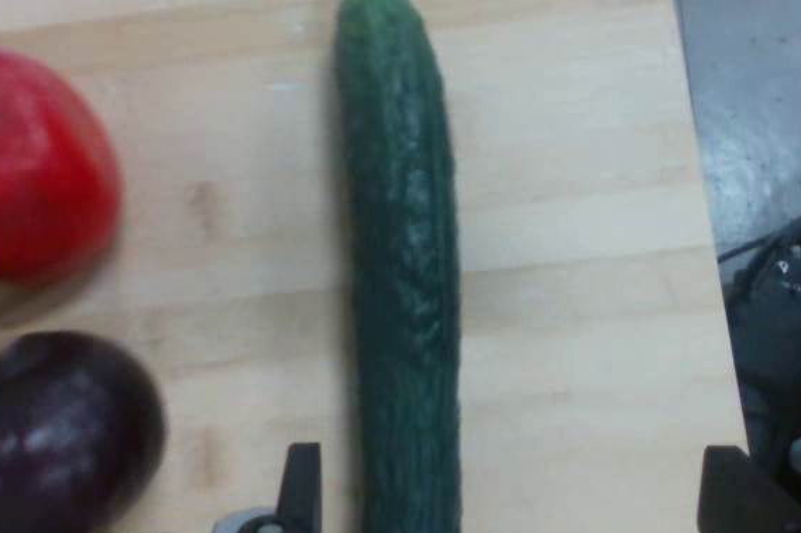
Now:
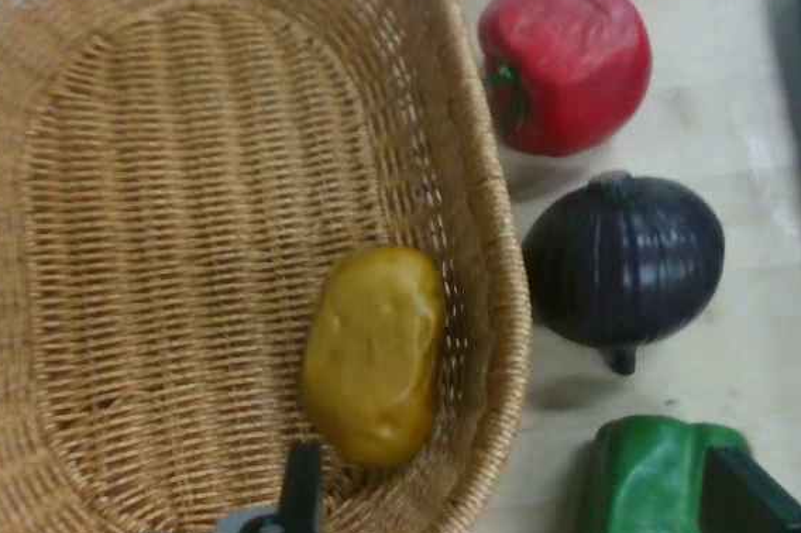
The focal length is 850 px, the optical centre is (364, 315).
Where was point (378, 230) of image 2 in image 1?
out of view
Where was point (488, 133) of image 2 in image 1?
out of view
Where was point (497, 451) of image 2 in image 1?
out of view
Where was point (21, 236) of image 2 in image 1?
out of view
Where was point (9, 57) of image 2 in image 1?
out of view
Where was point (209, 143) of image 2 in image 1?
out of view
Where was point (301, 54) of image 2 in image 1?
out of view
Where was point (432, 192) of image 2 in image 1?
out of view
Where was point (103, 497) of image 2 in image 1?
out of view
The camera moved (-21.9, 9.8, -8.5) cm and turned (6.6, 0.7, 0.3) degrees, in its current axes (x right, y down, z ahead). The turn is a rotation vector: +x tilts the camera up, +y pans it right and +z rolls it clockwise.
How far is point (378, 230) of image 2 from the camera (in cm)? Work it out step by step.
In image 1: out of view, so can't triangulate
Depth ≈ 40.4 cm
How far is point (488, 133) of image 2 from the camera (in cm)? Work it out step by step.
In image 1: out of view, so can't triangulate
Depth ≈ 34.1 cm
